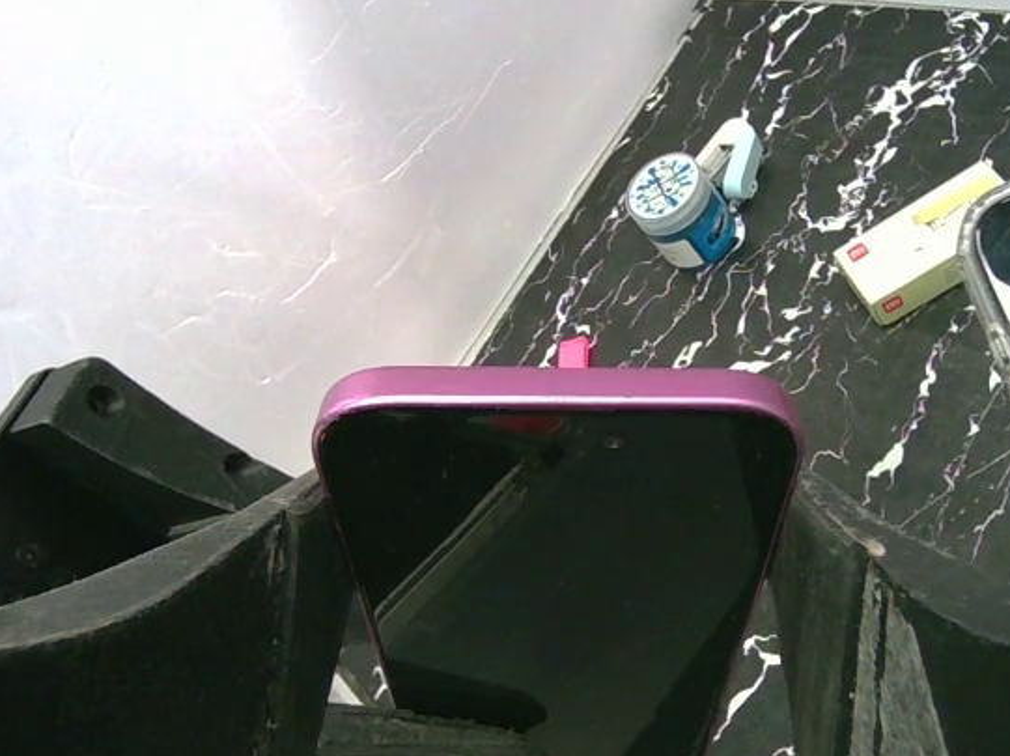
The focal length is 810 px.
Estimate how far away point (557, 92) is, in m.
0.777
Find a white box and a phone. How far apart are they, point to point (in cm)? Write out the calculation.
White box: pixel (898, 266), depth ≈ 52.4 cm
Phone: pixel (557, 499), depth ≈ 12.2 cm
Gap across the image ≈ 21.8 cm
Depth gap = 52.4 − 12.2 = 40.2 cm
Distance = √(gap across the image² + depth gap²) = √(21.8² + 40.2²) = 45.7 cm
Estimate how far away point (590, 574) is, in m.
0.133
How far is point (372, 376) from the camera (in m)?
0.113
